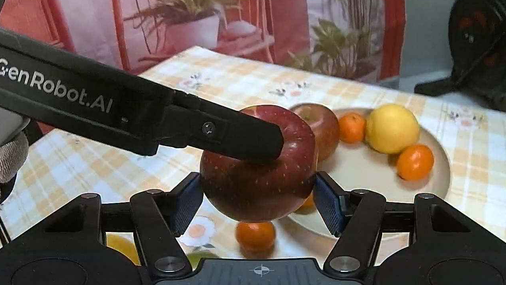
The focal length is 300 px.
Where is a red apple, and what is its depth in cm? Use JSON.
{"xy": [250, 193], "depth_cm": 12.0}
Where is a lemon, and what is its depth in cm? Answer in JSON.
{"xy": [392, 126], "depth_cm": 28.9}
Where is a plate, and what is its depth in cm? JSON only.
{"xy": [356, 166], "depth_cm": 31.2}
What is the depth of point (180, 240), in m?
0.264
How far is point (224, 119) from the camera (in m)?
0.112
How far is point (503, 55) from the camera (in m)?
0.876
